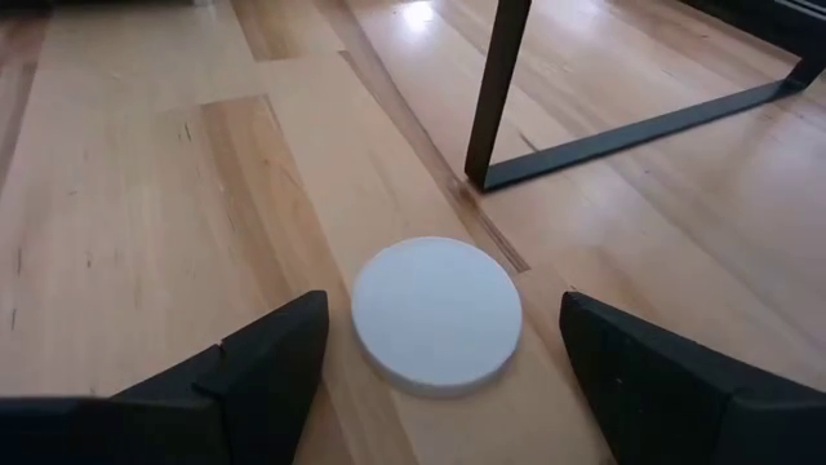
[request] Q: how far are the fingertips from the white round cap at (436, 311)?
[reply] 0.2 in
